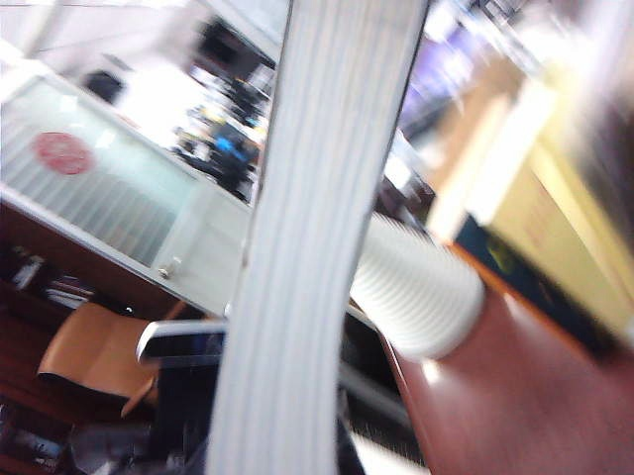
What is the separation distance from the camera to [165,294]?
7.911ft

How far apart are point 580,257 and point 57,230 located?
2330 mm

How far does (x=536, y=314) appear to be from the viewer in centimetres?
41.8

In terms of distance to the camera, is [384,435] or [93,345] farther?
[93,345]

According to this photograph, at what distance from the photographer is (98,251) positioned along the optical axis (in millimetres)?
2230

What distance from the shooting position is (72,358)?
2318 millimetres

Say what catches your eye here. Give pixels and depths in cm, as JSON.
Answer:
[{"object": "white ribbed vase", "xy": [416, 298], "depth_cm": 59.1}]

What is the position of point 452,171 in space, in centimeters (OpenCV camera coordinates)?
(11.5, -5.7, 39.9)

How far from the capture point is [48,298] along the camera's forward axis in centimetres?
259.0

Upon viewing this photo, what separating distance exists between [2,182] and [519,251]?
94.32 inches

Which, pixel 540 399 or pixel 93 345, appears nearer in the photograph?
pixel 540 399

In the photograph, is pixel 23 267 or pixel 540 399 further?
pixel 23 267

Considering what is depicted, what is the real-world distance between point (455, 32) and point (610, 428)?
0.87 meters

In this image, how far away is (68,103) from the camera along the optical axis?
252.4 cm

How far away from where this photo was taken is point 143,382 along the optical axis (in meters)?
2.43

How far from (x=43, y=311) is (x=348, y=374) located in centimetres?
250.8

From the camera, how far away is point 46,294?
8.516 ft

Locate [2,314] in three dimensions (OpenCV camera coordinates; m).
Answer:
(-1.729, 0.422, 2.438)
